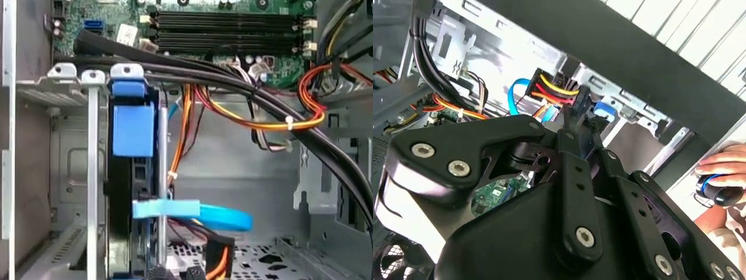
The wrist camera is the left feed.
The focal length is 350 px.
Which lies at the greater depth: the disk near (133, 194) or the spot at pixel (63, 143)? the spot at pixel (63, 143)
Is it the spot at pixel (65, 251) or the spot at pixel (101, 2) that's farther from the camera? the spot at pixel (101, 2)
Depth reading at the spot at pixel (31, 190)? about 26.1 cm
